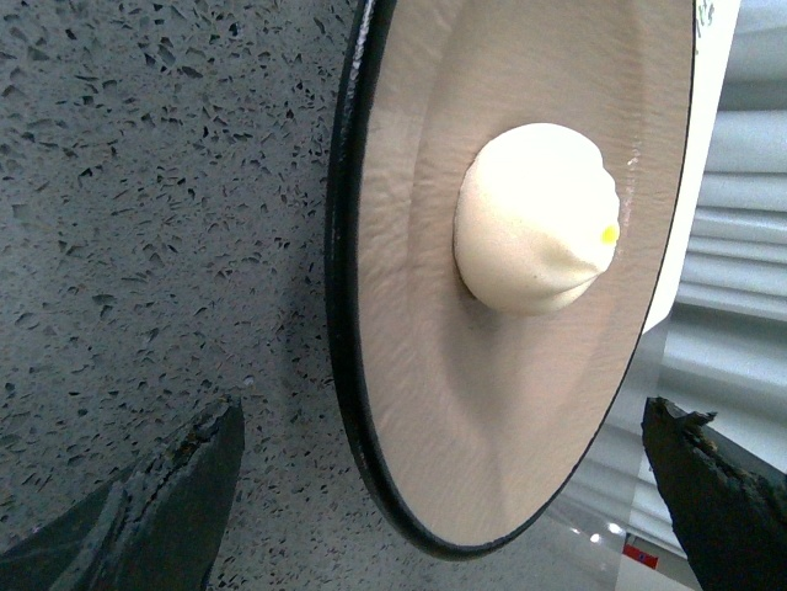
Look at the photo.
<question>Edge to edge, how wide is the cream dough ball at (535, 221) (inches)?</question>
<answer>about 1.7 in</answer>
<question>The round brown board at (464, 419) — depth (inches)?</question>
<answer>about 6.1 in</answer>
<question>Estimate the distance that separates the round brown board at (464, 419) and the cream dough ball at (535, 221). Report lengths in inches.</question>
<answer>about 2.6 in</answer>
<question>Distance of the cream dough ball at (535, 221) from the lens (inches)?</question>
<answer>about 5.0 in</answer>
